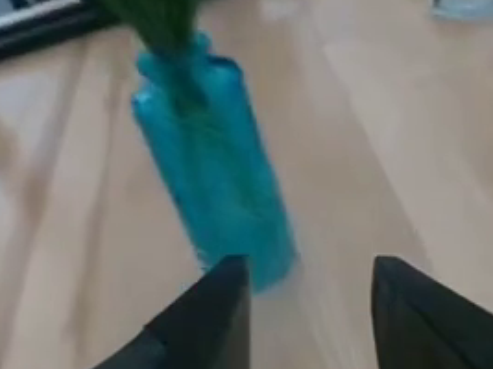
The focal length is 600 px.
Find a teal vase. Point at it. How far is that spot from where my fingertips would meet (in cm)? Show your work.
Where the fingertips would meet: at (316, 276), depth ≈ 10.9 cm
Teal vase: at (192, 109), depth ≈ 25.6 cm
Ahead = object depth − fingertip depth = 25.6 − 10.9 = 14.7 cm
Right of the fingertips ≈ -3.9 cm
Down from the fingertips ≈ -4.7 cm
Straight-line distance = √(ahead² + right² + down²) = √(14.7² + (-3.9)² + (-4.7)²) = 15.9 cm
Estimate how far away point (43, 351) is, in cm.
31.8
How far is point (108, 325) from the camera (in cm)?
32.0
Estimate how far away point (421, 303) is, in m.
0.083
